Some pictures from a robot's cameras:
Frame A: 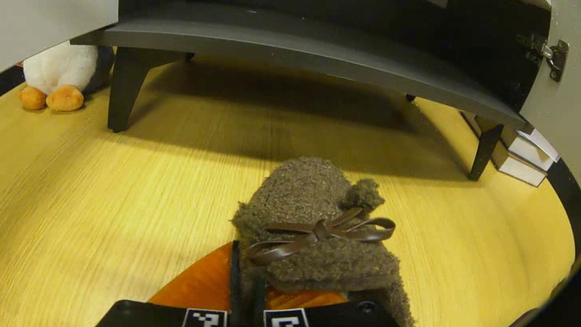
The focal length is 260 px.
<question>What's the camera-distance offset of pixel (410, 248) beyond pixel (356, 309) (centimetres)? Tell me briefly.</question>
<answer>Close to 12.1 cm.</answer>
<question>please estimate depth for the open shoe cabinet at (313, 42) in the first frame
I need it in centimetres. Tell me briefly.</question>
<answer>Estimated at 19.0 cm.</answer>
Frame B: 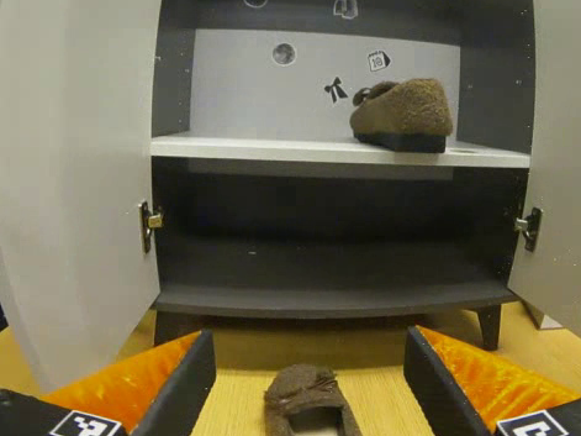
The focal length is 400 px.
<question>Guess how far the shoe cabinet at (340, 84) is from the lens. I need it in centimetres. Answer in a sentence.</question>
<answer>The depth is 68.6 cm.</answer>
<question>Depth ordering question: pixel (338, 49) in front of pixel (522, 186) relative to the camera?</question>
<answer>No</answer>
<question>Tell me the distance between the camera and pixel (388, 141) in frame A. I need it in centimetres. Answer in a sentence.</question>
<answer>Its depth is about 31.9 cm.</answer>
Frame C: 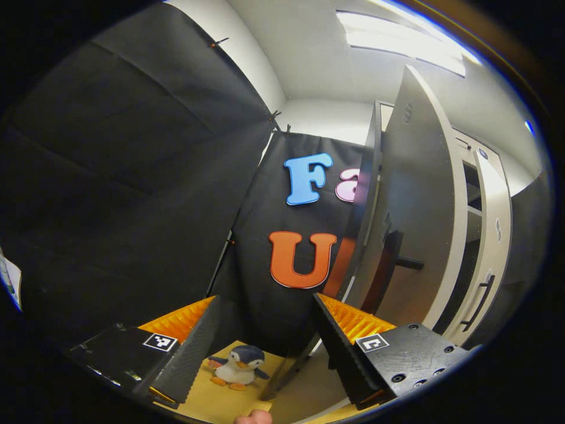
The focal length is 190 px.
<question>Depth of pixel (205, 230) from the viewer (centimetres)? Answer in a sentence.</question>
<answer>That's 82.9 cm.</answer>
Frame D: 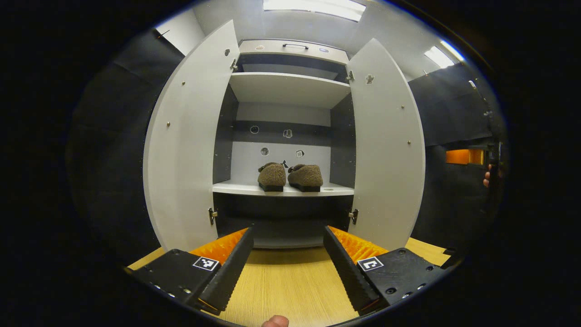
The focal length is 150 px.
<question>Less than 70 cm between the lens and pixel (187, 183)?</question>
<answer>Yes</answer>
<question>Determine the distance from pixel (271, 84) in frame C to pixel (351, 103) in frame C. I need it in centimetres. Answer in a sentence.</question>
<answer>That's roughly 106.7 cm.</answer>
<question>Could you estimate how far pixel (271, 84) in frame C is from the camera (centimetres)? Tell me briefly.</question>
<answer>Maybe 186.4 cm.</answer>
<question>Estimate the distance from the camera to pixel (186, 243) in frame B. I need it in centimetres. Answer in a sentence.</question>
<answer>I'd say 63.3 cm.</answer>
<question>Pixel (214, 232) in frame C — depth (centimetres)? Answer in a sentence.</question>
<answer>The depth is 89.4 cm.</answer>
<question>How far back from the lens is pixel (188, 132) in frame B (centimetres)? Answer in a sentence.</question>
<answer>Its depth is about 67.8 cm.</answer>
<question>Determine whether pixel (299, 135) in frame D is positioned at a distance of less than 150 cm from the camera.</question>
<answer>Yes</answer>
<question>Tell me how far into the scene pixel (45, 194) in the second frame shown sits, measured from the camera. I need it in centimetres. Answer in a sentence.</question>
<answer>It's about 22.2 cm away.</answer>
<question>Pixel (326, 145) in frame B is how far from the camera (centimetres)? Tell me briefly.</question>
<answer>Depth: 45.5 cm.</answer>
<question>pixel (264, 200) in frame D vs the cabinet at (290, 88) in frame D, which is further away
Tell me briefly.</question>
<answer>Farther: pixel (264, 200) in frame D</answer>
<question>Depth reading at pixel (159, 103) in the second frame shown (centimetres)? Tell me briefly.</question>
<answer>About 47.1 cm from the camera.</answer>
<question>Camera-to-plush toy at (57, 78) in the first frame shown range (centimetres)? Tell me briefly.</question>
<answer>19.7 cm or so.</answer>
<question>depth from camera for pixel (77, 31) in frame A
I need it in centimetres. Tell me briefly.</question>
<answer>Roughly 10.4 cm from the viewpoint.</answer>
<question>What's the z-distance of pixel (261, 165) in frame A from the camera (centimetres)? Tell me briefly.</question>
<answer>Approximately 23.8 cm.</answer>
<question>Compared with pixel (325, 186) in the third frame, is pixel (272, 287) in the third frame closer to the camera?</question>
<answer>Yes</answer>
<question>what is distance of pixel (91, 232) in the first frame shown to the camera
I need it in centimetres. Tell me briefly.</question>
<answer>About 14.0 cm from the camera.</answer>
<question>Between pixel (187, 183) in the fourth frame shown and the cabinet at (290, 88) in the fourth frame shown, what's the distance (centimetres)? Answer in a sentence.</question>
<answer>That's roughly 55.5 cm.</answer>
